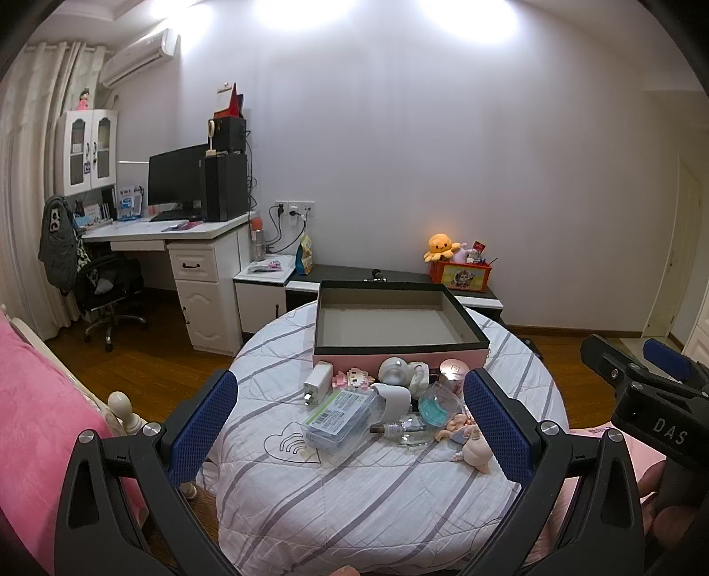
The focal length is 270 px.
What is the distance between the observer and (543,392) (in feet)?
1.126

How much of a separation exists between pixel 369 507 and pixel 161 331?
1849 mm

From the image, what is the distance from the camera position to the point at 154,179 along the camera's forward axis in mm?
1372

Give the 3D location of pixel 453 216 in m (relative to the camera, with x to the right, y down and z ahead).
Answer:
(0.628, -0.445, 1.488)

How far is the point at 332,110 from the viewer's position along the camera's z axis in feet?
4.301

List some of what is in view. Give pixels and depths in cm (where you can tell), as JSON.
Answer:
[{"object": "clear plastic case", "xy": [341, 417]}, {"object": "teal glass bottle", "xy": [439, 404]}, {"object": "round striped table", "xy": [355, 501], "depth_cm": 21.5}, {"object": "white charger", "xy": [317, 380], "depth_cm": 34.0}]

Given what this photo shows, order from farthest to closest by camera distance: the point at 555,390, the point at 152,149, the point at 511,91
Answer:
the point at 152,149
the point at 511,91
the point at 555,390

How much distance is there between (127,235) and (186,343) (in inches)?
29.66

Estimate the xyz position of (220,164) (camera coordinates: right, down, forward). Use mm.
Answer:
(-646, -644, 1170)

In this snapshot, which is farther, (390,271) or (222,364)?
(390,271)

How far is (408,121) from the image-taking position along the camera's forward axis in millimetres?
1299

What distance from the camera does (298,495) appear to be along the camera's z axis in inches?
8.60

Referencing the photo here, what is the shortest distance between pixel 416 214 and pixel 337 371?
1.325 metres

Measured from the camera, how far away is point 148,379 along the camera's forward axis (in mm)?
1140

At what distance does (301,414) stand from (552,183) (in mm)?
1910

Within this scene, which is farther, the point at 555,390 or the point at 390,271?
the point at 390,271

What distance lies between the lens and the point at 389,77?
3.925 feet

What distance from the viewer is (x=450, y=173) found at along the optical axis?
54.82 inches
